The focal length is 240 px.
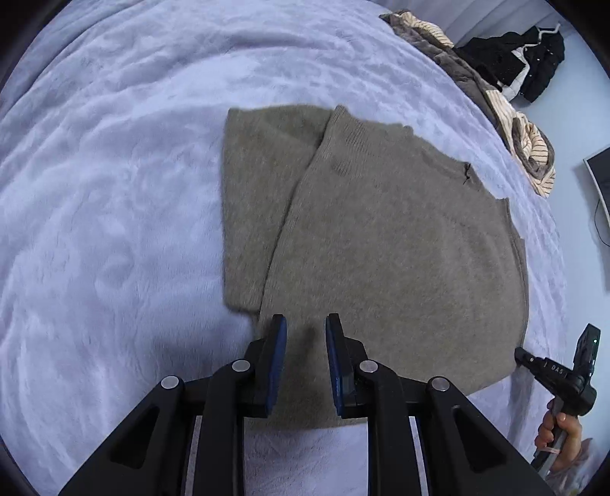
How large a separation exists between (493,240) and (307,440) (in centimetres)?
34.4

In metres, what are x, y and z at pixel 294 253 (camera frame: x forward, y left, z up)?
(0.168, 0.008, 0.004)

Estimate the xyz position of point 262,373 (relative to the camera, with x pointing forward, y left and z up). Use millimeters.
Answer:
(73, 15, -38)

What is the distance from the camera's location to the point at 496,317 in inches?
8.68

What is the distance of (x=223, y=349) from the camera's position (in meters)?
0.141

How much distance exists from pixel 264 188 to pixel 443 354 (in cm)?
21.0

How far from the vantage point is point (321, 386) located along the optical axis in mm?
140

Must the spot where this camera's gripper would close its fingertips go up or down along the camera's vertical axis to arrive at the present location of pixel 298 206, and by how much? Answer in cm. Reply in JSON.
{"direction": "up", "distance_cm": 7.6}

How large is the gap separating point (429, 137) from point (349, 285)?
26.2cm

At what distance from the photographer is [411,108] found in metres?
0.290

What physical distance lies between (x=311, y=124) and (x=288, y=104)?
0.136 ft

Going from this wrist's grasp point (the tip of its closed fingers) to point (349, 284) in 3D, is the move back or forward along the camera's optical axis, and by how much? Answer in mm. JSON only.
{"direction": "forward", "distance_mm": 42}

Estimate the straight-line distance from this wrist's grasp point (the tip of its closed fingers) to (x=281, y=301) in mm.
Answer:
30

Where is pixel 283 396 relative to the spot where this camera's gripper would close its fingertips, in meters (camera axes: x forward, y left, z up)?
(0.001, 0.014, -0.051)

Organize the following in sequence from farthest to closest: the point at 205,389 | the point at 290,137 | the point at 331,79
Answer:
the point at 331,79, the point at 290,137, the point at 205,389

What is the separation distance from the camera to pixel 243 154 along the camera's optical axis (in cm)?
17.0

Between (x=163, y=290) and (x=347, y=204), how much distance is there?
0.157 m

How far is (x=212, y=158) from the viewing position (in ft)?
0.566

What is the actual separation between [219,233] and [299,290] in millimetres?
69

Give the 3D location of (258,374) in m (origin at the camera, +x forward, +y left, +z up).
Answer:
(0.073, 0.016, -0.039)

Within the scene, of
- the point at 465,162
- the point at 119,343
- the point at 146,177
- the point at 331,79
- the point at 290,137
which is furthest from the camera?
the point at 465,162

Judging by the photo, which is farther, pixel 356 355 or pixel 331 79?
pixel 331 79

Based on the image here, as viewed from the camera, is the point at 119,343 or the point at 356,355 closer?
the point at 356,355

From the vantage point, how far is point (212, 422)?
0.154 feet

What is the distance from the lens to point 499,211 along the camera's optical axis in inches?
11.68

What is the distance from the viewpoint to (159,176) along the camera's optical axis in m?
0.155

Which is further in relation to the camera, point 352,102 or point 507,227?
point 507,227
